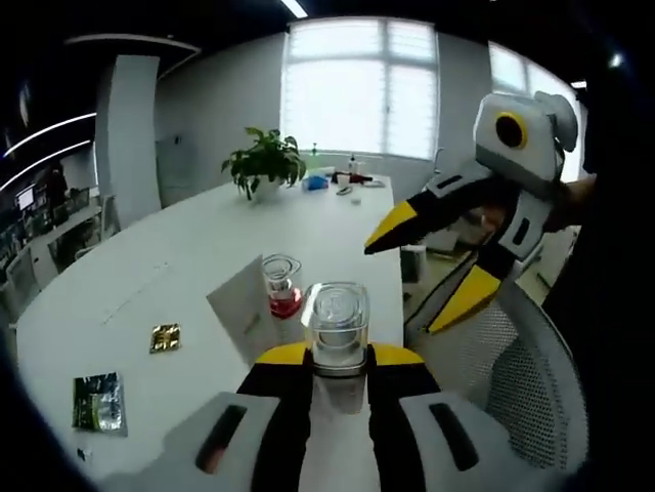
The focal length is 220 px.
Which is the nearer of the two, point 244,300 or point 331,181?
point 244,300

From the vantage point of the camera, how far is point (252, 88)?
202.3 centimetres

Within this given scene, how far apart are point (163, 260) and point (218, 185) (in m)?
2.592

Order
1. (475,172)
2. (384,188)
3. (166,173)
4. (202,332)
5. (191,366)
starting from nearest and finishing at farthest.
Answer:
(475,172) < (191,366) < (202,332) < (384,188) < (166,173)

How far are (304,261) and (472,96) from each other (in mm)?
2527

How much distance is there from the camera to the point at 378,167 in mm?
2222

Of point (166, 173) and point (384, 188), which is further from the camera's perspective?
point (166, 173)

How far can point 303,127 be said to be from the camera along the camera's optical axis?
2.212 m

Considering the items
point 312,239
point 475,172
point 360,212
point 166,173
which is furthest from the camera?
point 166,173

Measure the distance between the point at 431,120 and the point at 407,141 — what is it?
383 mm

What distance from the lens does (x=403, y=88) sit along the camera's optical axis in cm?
178.3

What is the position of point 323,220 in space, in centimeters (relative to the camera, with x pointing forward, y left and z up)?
(76.3, 2.9, 8.8)

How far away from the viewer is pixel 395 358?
3.43 inches

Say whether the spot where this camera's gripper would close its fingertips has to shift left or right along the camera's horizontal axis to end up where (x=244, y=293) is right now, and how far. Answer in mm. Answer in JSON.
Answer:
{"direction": "left", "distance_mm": 62}

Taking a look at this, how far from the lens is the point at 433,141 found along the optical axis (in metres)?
1.982

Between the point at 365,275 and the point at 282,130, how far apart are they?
235.3 centimetres

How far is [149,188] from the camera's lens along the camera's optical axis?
205.1 cm

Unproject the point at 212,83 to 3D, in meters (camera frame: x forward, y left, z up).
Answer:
(2.013, 1.648, 2.229)

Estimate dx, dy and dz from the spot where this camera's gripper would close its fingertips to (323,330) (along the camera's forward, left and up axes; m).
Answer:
(-0.045, 0.001, 0.018)

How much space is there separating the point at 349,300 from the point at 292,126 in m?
2.602

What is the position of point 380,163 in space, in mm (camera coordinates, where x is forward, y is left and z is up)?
(2198, -522, 890)

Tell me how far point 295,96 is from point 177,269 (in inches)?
94.07

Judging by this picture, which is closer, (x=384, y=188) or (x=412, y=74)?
(x=384, y=188)

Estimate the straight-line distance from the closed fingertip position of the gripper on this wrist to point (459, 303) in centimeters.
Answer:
7.8

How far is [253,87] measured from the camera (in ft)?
6.620

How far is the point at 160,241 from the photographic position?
0.590 metres

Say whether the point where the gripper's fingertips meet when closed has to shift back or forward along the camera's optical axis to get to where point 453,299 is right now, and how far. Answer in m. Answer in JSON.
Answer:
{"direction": "back", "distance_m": 0.022}
